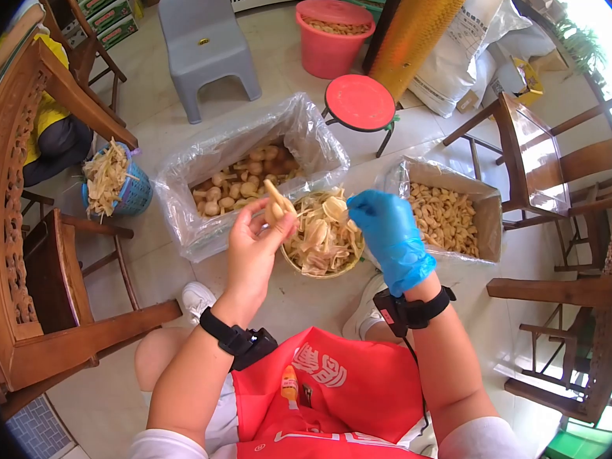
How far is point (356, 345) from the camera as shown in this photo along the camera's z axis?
414mm

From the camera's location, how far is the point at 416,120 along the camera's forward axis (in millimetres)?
887

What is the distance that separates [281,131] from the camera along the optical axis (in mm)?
604

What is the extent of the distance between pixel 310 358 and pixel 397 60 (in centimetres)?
89.1

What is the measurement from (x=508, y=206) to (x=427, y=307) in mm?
584

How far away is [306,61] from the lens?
2.589 ft

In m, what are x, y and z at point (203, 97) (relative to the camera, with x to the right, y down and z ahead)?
(-0.450, -0.567, 0.857)

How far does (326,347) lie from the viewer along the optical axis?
1.515 ft

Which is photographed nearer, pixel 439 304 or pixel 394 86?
pixel 439 304

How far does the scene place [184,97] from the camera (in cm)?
66.4

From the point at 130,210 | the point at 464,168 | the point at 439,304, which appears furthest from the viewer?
the point at 464,168

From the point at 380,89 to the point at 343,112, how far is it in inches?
6.58

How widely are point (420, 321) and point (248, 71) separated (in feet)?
2.92

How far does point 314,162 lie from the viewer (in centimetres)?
59.6

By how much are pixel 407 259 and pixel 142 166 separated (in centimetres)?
100.7

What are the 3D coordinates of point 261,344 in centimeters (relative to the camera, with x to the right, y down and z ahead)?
(-5.9, 15.1, 28.5)

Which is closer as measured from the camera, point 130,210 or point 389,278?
point 389,278

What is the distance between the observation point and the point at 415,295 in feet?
0.81

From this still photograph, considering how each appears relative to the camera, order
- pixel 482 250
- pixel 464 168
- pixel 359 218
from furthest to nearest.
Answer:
1. pixel 464 168
2. pixel 482 250
3. pixel 359 218

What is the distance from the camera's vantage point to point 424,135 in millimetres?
896

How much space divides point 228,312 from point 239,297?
23 mm

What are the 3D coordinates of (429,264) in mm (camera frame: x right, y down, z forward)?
(142, 41, 249)

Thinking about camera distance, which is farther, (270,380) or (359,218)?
(270,380)
